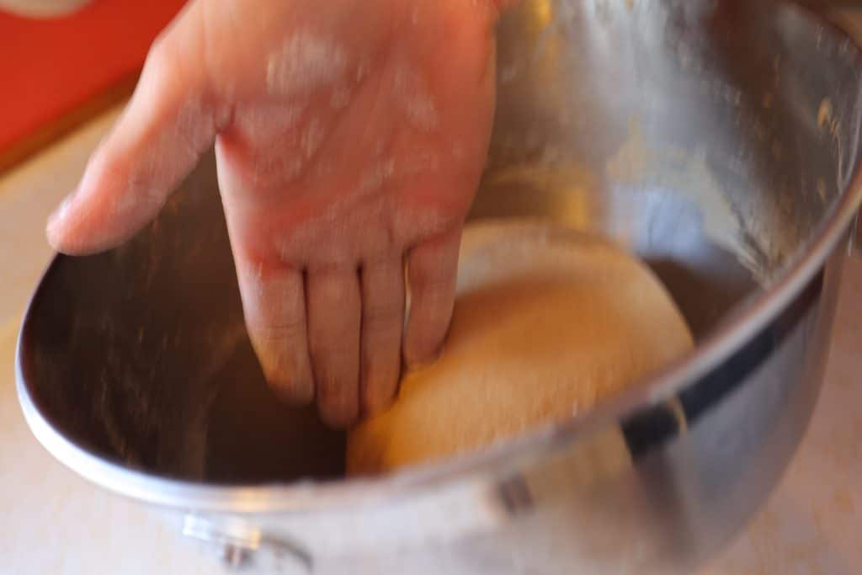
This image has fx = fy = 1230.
Check: the bread dough located at (525, 344) nearer than 400mm to camera?
no
does the spot at pixel (6, 454) sit closer to the lens than the spot at pixel (109, 214) does
no
Roughly how far is the spot at pixel (109, 214) from the bread dough located at (525, 344) in the actual scene? Answer in millimetres. Reply in plain English.
~220mm
depth of the spot at pixel (566, 119)
Answer in millimetres. Reply in plain English.
Approximately 750mm.
